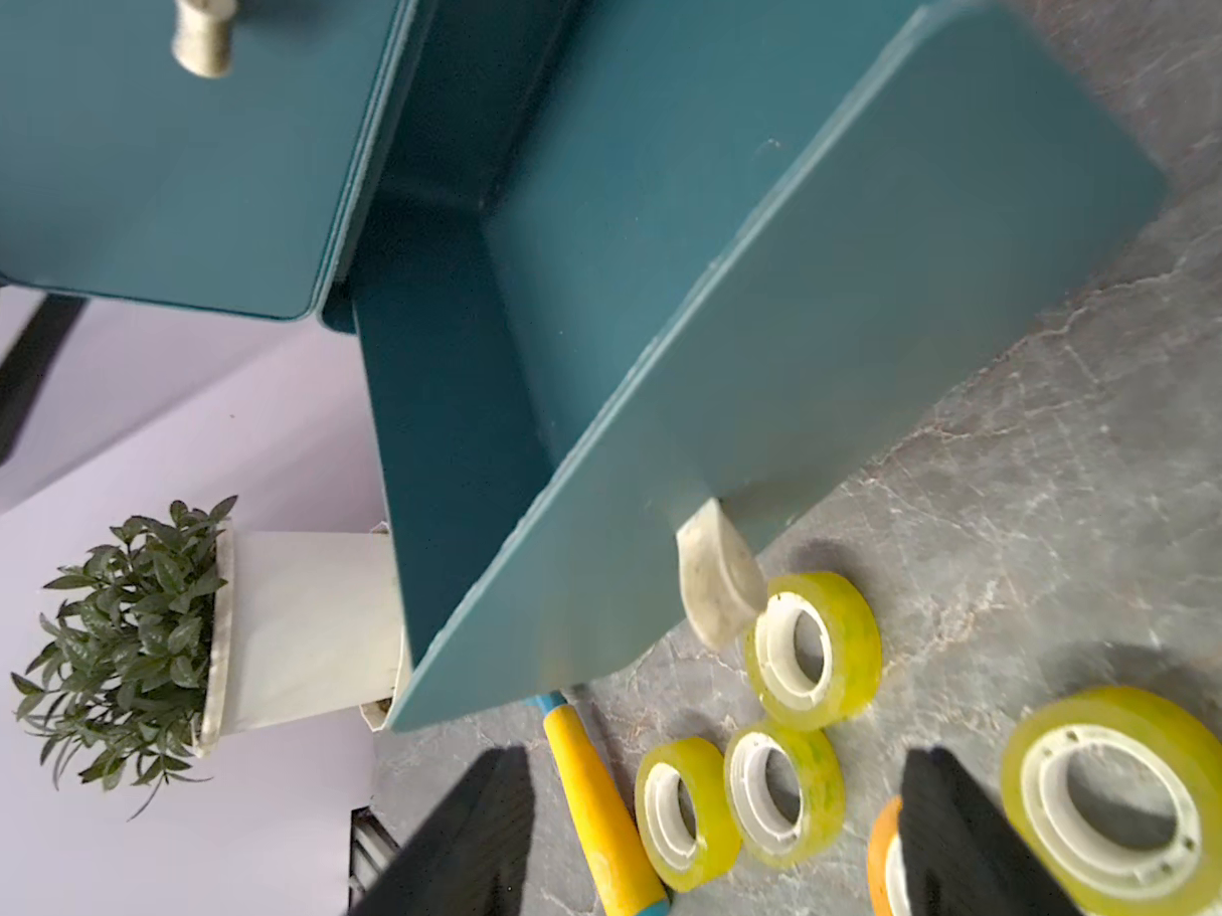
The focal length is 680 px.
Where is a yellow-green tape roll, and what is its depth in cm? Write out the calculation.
Location: (807, 703)
Endpoints: (744, 657), (880, 644)
Size in the image = √((880 - 744)² + (657 - 644)²) = 137 px
Physical size ≈ 4.9 cm
Depth = focal length · physical size / size in the image = 680 · 4.9 / 137 = 24.3 cm
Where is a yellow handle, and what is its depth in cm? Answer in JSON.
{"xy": [633, 895], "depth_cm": 28.6}
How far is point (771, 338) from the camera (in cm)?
9.3
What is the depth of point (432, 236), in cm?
25.2
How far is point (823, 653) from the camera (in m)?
0.236
